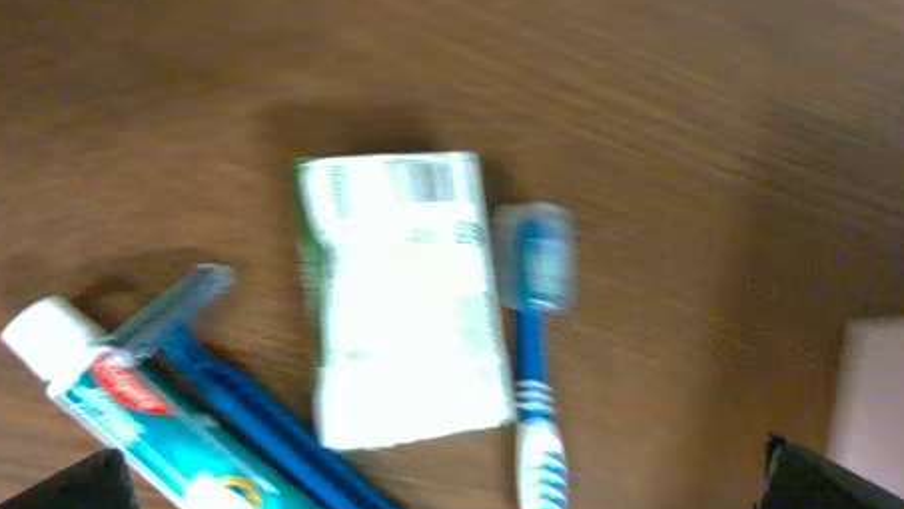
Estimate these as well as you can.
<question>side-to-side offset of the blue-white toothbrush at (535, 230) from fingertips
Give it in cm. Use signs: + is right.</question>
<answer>+2.8</answer>
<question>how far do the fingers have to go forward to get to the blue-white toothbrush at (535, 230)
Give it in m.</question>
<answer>0.129</answer>
